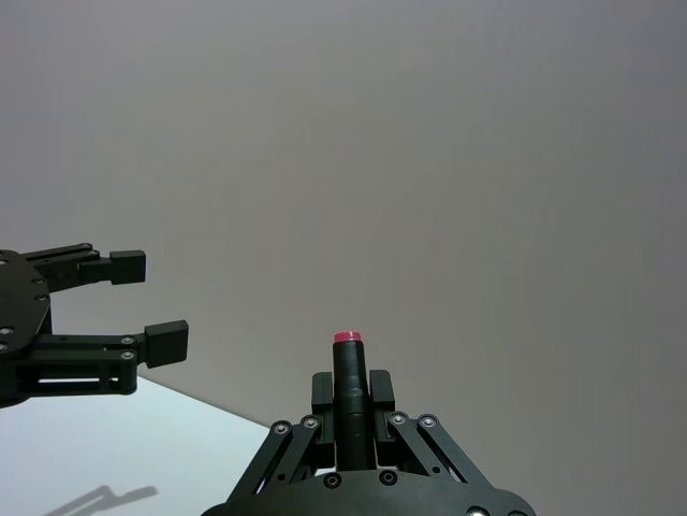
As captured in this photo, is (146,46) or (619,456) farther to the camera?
(146,46)

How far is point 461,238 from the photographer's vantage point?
0.327 m

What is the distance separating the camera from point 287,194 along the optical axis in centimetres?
37.9

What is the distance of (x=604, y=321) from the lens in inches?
11.74

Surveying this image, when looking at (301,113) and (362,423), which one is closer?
(362,423)

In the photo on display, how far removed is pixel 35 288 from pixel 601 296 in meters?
0.339

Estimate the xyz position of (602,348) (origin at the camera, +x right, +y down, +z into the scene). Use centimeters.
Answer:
(18.9, 6.5, 30.2)

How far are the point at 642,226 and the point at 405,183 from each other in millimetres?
165

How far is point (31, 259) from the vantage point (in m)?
0.217

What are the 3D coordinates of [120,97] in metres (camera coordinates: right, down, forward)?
(-0.228, -0.167, 0.435)

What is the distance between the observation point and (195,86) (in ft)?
1.305

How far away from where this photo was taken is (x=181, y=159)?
16.43 inches

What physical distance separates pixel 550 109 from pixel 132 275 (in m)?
0.293

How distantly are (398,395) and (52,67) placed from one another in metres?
0.508

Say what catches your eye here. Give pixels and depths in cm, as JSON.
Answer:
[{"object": "barrel", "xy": [346, 380], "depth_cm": 15.0}]

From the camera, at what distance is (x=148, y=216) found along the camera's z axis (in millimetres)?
445

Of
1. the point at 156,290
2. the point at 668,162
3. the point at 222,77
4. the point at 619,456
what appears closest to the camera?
the point at 668,162

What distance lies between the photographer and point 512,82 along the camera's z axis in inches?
11.62
